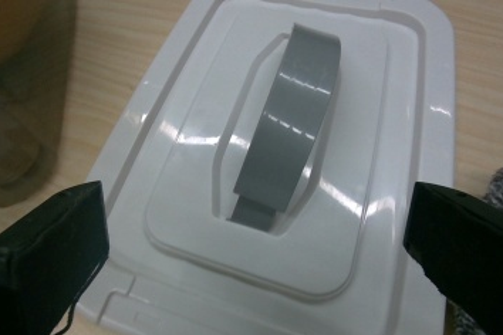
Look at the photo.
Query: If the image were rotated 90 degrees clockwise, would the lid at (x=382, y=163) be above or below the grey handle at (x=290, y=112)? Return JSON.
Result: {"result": "below"}
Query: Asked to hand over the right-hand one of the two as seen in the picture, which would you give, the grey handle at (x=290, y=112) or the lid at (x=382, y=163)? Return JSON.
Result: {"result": "the lid"}
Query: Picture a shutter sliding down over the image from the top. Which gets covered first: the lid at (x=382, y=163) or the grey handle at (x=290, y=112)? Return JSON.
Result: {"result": "the grey handle"}
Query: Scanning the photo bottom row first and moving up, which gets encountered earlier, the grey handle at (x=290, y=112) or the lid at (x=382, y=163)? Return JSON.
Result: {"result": "the lid"}
